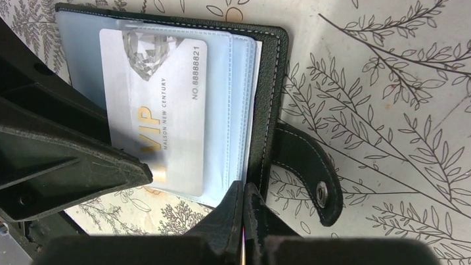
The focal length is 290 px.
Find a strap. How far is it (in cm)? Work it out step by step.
Position in the image: (299, 156)
Edges: (275, 129), (341, 210)
Apparent size = √((341 - 275)² + (210 - 129)²) = 104 px
Physical size ≈ 4.7 cm
Depth = focal length · physical size / apparent size = 290 · 4.7 / 104 = 13.1 cm
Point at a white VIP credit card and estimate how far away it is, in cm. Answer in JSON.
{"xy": [153, 63], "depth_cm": 13.5}
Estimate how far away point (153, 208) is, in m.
0.206
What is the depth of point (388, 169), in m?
0.118
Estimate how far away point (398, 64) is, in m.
0.105
